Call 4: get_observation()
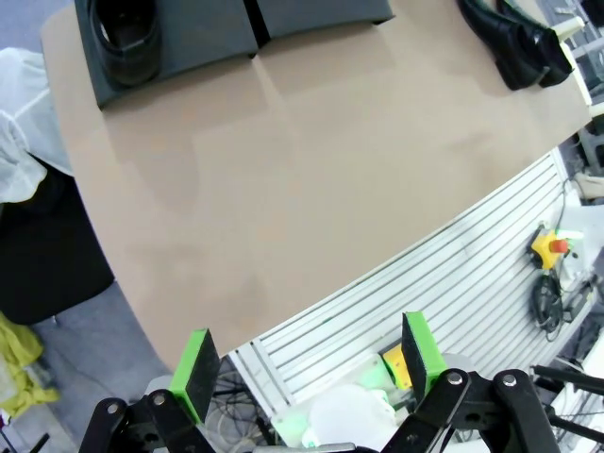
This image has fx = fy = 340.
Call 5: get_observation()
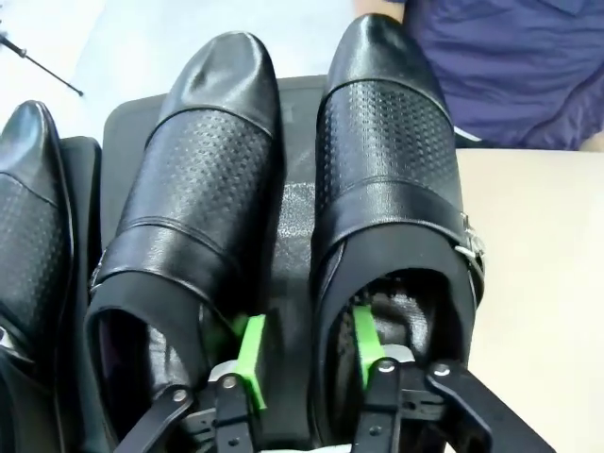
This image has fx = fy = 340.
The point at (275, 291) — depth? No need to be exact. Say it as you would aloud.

eight inches

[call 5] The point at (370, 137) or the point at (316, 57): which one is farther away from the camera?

the point at (316, 57)

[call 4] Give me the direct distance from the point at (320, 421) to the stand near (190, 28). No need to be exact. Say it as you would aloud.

twenty-five inches

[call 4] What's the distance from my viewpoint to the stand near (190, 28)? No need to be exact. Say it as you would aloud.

fourteen inches

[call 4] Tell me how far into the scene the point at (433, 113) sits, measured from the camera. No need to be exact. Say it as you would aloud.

twenty-one inches

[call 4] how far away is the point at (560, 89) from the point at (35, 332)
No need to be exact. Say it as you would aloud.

seventy-nine inches

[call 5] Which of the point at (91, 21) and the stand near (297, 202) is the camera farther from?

the point at (91, 21)

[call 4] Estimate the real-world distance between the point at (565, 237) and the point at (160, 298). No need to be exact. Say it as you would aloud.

thirty-eight inches

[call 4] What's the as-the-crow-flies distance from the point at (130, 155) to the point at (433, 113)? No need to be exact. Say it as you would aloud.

nineteen inches

